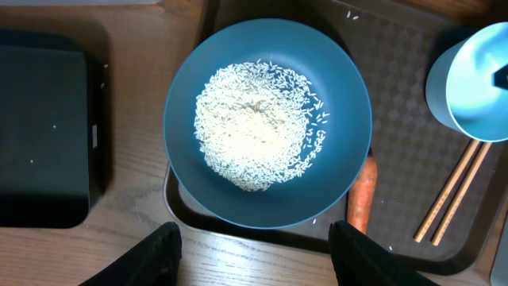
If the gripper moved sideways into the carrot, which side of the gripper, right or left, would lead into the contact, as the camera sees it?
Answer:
Right
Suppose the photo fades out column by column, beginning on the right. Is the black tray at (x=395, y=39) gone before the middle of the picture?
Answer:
Yes
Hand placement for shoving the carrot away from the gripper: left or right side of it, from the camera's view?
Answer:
Left
